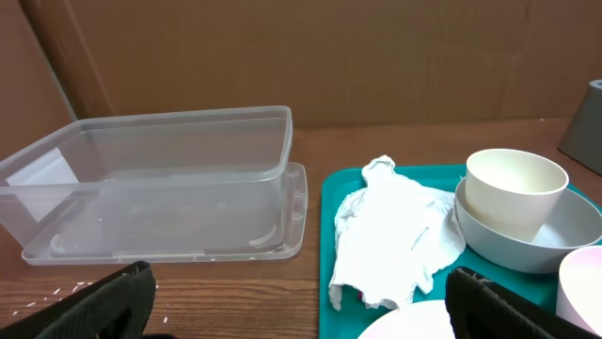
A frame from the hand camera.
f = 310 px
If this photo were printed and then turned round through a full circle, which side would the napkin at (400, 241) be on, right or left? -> right
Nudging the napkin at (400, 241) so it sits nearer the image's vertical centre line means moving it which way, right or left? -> left
